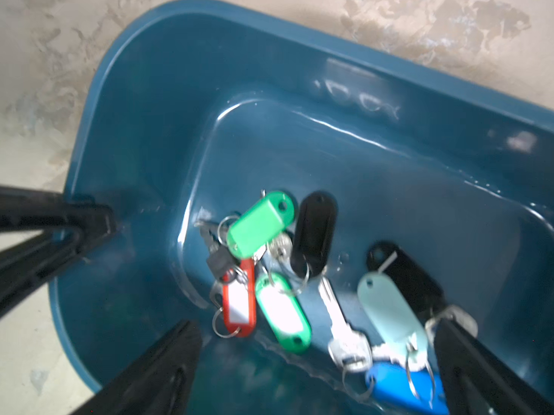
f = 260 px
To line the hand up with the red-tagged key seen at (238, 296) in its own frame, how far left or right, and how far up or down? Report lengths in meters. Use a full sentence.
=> The alignment correction needed for the red-tagged key seen at (238, 296) in the end effector's frame is 0.05 metres left and 0.05 metres down.
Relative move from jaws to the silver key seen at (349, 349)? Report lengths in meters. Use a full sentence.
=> My fingers reach the silver key seen at (349, 349) once I move 0.02 metres right, 0.07 metres down and 0.04 metres forward.
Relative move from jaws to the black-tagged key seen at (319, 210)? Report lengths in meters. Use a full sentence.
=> My fingers reach the black-tagged key seen at (319, 210) once I move 0.00 metres right, 0.00 metres up and 0.08 metres forward.
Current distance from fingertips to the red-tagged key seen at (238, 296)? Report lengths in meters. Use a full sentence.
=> The distance from the fingertips to the red-tagged key seen at (238, 296) is 0.09 metres.
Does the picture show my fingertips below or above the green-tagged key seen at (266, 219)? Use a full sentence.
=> In the picture, the fingertips are below the green-tagged key seen at (266, 219).
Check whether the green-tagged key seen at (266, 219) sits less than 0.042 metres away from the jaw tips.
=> Nope
